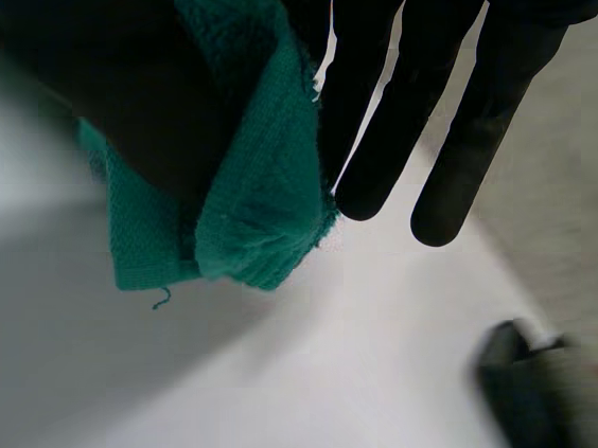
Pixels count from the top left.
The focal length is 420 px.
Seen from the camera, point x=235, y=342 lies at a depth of 7 inches.
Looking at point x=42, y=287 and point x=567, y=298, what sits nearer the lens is point x=42, y=287.
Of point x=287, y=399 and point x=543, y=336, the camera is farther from point x=543, y=336.
